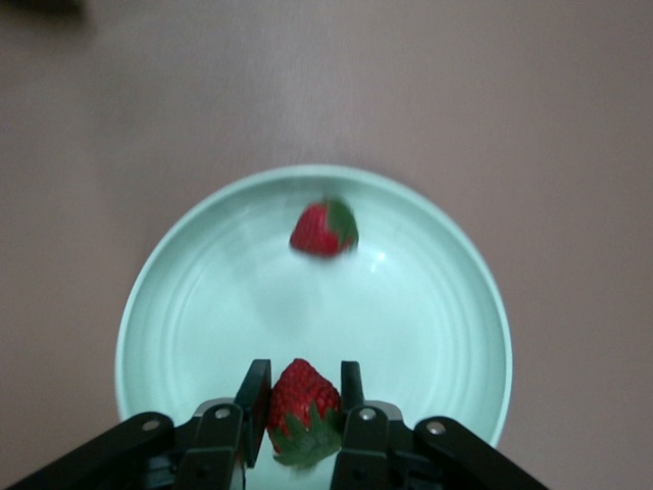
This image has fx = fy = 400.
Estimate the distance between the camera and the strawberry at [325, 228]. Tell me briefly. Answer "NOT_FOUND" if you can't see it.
Roughly 19.8 centimetres from the viewpoint.

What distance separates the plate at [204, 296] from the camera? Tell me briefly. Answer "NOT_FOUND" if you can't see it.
21.6 centimetres, roughly.

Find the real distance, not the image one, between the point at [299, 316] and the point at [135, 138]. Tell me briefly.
Estimated: 13.8 centimetres.

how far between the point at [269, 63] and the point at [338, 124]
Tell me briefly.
Close to 5.3 centimetres.

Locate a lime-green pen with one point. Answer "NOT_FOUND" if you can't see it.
NOT_FOUND

